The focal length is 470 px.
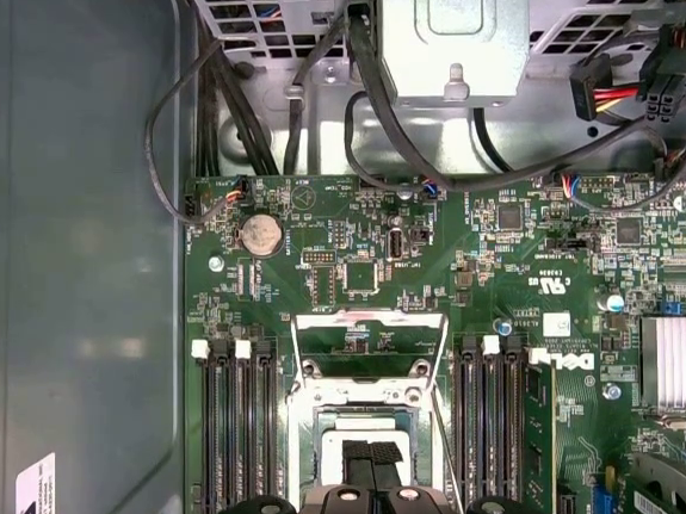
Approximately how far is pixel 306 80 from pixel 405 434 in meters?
0.19

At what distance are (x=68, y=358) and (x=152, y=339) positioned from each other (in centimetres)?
6.3

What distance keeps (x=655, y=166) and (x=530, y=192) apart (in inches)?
2.41

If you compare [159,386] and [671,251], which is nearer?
[159,386]

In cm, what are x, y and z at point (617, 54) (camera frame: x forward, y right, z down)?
(24.3, 14.1, -10.4)

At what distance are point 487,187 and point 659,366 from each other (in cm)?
11.5

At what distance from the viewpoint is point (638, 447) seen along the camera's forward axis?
0.23m

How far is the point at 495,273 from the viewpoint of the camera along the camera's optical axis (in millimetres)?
235

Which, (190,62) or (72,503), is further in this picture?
(190,62)

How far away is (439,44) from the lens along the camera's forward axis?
0.15 metres

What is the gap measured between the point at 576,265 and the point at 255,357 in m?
0.16

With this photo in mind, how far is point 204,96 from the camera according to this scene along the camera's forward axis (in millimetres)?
251

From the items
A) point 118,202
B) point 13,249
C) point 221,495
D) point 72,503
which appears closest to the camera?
point 13,249

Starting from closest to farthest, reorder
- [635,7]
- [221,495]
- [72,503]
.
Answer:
[72,503] < [635,7] < [221,495]

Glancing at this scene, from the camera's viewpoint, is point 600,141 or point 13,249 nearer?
point 13,249

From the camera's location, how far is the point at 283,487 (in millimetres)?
232

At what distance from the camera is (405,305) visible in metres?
0.23

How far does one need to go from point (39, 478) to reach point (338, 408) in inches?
5.16

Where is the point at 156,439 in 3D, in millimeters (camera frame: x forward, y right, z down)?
(207, -83, 82)

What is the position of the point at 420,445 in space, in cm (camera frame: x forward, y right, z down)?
(23.0, 3.8, 9.2)

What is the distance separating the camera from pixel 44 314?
5.15 inches

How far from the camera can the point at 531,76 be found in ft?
0.83

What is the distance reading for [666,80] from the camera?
149 mm
